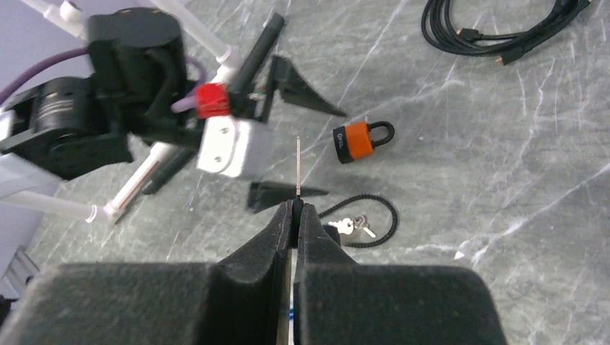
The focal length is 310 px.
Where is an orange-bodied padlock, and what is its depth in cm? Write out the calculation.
Location: (354, 145)
Opposite edges: (335, 147), (394, 132)
Apparent span = sqrt((394 - 335)^2 + (147 - 132)^2) = 61 px
Physical span: about 7.3 cm
Depth = focal length * physical span / apparent span = 310 * 7.3 / 61 = 37.1 cm
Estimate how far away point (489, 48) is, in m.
0.338
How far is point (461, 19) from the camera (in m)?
0.384
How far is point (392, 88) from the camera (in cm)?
40.0
